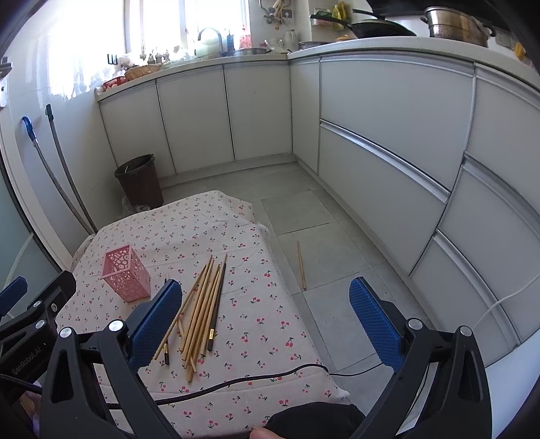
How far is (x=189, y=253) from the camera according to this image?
0.47 meters

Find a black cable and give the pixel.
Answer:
(235, 380)

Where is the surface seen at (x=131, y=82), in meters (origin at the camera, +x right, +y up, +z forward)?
(-0.798, 0.804, 0.810)

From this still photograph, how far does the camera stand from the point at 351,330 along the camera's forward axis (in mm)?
545

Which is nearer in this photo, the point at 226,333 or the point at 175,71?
the point at 226,333

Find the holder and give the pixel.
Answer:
(126, 272)

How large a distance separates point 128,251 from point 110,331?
0.40 metres

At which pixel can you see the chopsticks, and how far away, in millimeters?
(202, 304), 359 millimeters

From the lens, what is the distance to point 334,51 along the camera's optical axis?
598mm

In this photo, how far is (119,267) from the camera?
37.7 cm

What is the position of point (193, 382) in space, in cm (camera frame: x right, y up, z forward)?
(-12.3, -26.4, 24.3)

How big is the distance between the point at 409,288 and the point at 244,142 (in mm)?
1214

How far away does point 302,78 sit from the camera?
0.95 m

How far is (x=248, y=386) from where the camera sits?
0.24m

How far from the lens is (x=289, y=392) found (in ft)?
0.77

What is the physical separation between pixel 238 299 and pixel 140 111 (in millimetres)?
1218

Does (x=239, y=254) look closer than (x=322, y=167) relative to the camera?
Yes

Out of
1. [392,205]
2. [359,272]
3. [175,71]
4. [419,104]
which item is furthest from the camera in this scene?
[175,71]

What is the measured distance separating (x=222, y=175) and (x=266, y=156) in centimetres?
33.2

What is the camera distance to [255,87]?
1.08m
